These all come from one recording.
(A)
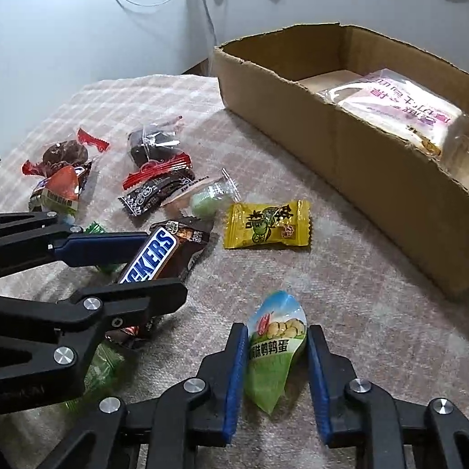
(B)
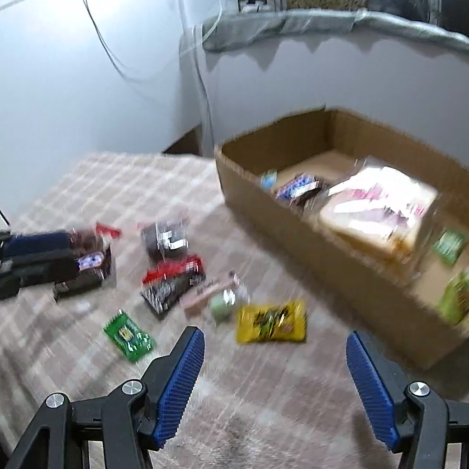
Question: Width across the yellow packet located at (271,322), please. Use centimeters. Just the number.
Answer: 2.5

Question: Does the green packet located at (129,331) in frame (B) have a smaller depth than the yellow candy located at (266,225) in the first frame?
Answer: No.

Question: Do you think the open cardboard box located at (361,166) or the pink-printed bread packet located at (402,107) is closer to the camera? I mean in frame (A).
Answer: open cardboard box

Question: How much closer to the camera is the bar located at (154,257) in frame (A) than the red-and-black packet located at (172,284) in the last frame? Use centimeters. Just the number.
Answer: 7.8

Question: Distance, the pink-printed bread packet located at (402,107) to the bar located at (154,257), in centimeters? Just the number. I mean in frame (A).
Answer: 18.1

